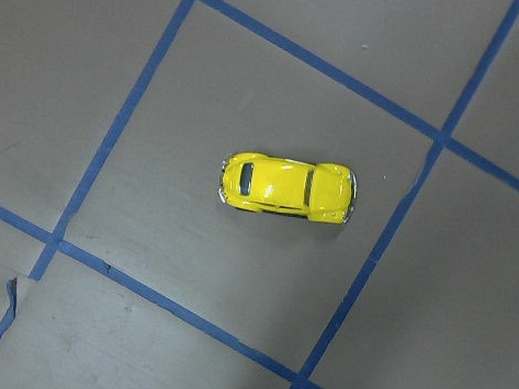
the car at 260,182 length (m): 0.11
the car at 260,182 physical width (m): 0.04
